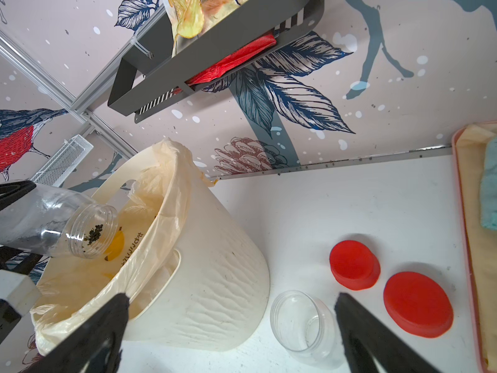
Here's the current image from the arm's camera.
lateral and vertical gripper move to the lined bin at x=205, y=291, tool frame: 3.4 cm left and 15.0 cm down
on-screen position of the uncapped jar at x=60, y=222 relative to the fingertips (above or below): above
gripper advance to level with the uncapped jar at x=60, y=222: 12.4 cm
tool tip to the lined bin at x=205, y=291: 19.8 cm
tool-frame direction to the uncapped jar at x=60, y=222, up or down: down
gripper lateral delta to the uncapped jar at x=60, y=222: 18.9 cm left
